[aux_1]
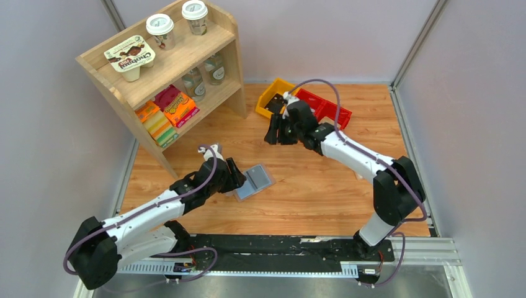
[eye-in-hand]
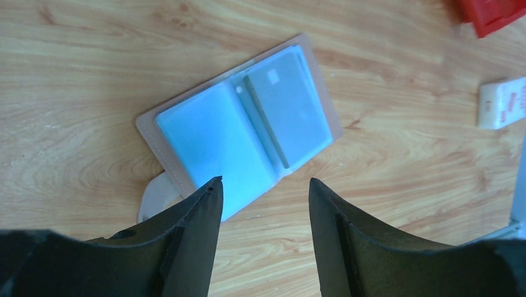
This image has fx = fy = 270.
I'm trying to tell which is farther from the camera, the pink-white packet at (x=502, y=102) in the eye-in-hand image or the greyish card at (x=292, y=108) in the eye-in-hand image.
pink-white packet
